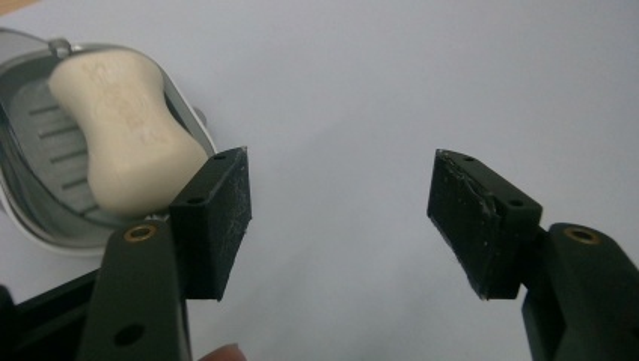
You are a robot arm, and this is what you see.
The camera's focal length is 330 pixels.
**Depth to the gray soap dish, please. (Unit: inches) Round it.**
About 6 inches.

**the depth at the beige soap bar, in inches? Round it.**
About 6 inches.

